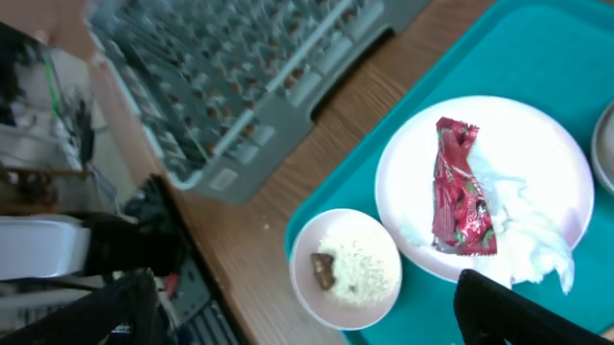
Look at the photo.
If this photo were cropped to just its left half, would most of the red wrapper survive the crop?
no
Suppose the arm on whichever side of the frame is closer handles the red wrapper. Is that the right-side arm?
yes
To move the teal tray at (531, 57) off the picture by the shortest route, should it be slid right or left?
right
